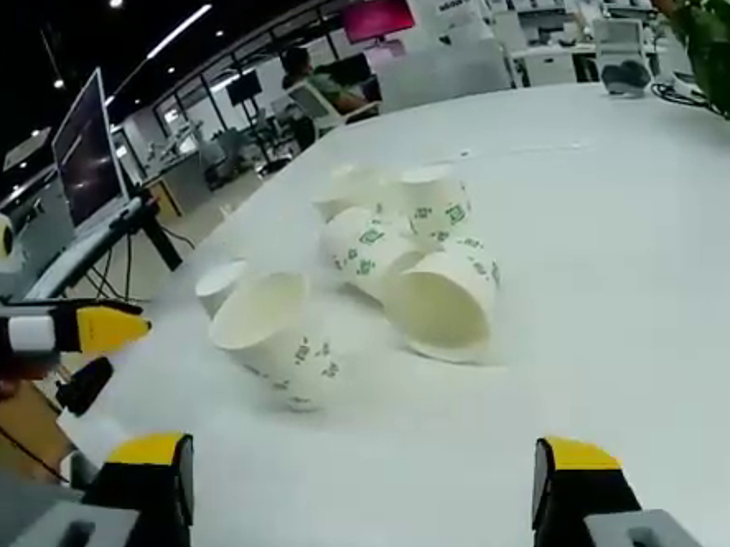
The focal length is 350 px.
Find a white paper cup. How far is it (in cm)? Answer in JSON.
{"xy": [266, 323], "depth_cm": 21.5}
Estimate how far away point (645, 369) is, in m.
0.158
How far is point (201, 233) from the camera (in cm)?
324.2
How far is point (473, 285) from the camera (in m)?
0.199
